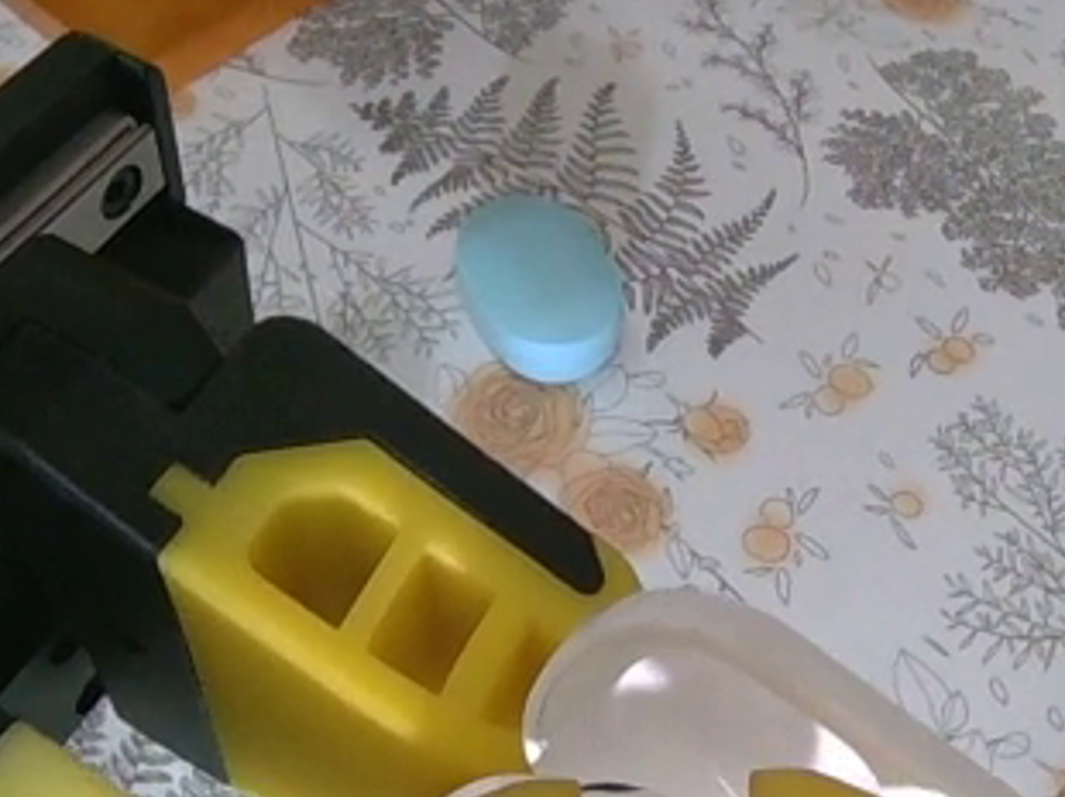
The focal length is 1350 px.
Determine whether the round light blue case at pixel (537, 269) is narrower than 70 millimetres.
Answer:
Yes.
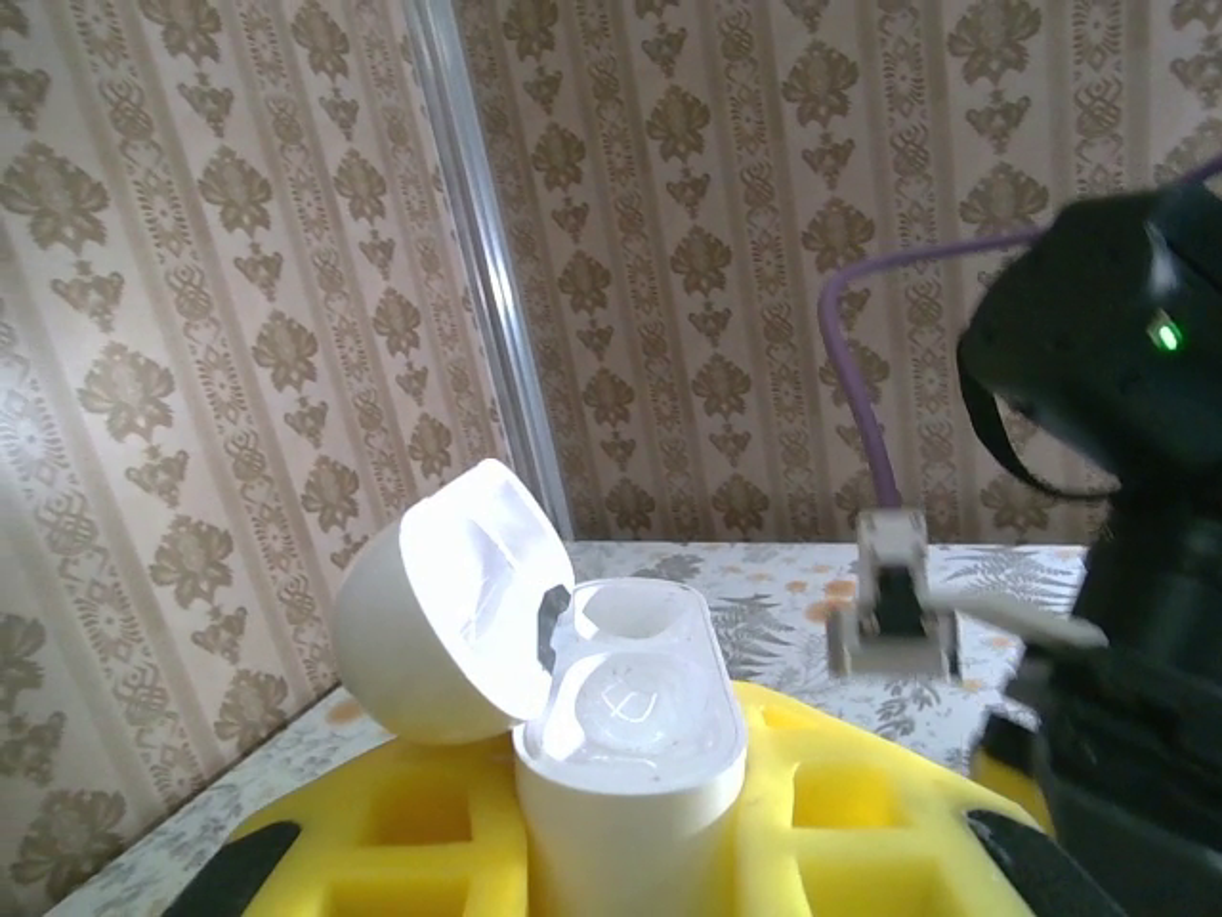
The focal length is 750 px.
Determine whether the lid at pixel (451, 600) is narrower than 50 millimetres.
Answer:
Yes.
